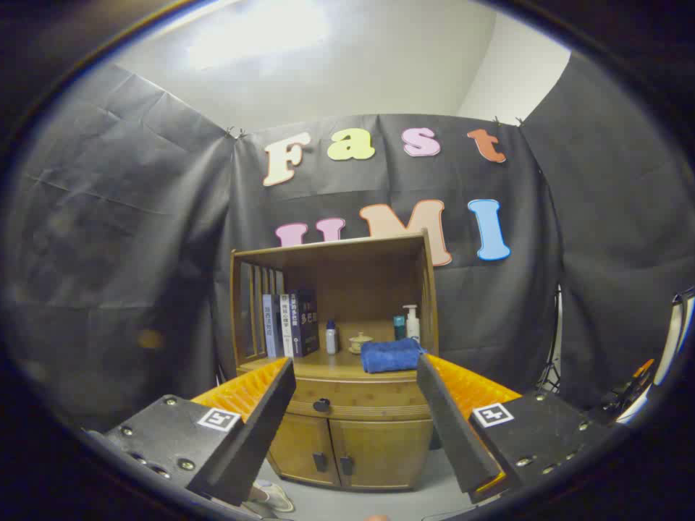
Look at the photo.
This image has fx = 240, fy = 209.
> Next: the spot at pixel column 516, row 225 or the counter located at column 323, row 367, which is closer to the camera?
counter located at column 323, row 367
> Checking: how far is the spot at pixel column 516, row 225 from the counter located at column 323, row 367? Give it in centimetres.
103.3
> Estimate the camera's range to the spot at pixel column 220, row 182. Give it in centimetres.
106.0
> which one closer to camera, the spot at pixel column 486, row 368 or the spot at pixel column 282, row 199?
spot at pixel column 486, row 368
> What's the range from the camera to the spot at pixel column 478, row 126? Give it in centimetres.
108.6
